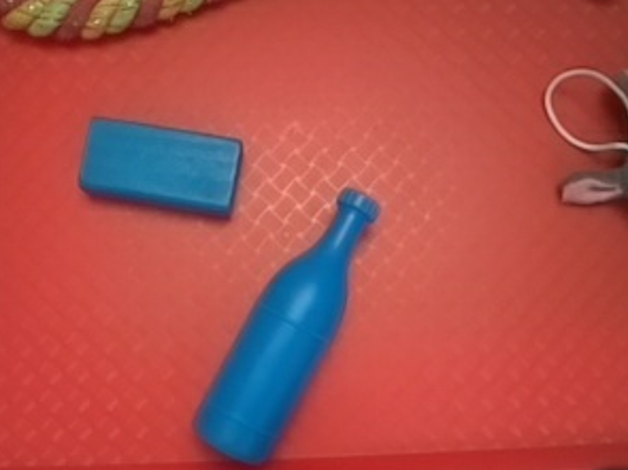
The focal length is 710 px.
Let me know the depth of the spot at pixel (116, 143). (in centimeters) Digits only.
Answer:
27.6
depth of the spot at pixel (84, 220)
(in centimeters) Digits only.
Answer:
28.6
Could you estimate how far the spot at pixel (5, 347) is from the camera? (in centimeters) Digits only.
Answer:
27.5
